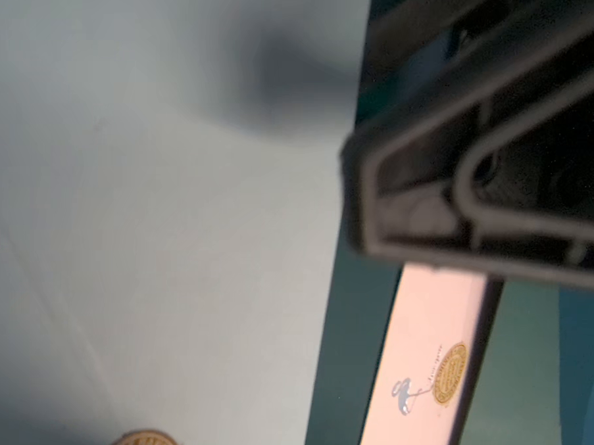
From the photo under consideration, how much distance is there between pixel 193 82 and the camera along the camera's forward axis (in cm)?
6.5

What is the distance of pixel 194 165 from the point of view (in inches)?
2.75

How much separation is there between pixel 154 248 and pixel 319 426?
79 millimetres

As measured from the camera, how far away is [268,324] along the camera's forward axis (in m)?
0.097

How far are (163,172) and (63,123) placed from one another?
17mm

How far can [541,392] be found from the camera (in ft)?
0.762

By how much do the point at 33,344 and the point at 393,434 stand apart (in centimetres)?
14.2

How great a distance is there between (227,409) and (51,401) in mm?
41

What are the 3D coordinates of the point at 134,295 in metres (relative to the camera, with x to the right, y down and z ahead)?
(-0.026, 0.011, 0.068)

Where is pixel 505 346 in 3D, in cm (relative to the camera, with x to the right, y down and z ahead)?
(8.2, 4.9, 21.0)

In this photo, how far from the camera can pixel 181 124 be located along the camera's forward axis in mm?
66

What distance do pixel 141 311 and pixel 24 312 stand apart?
20mm

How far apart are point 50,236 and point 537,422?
0.804 ft

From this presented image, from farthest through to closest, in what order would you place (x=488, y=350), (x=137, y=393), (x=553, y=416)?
(x=553, y=416) → (x=488, y=350) → (x=137, y=393)

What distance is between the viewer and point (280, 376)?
105 millimetres

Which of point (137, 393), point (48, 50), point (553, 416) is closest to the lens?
point (48, 50)

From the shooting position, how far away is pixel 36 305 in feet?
0.181

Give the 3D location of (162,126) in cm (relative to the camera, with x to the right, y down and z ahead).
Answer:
(-2.0, -1.3, 6.3)

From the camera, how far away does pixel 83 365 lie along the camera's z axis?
63 millimetres

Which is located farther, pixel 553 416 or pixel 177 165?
pixel 553 416

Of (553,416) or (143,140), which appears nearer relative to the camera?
(143,140)

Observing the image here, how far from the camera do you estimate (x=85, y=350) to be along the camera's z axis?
0.206 feet

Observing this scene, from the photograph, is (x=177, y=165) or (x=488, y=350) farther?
(x=488, y=350)
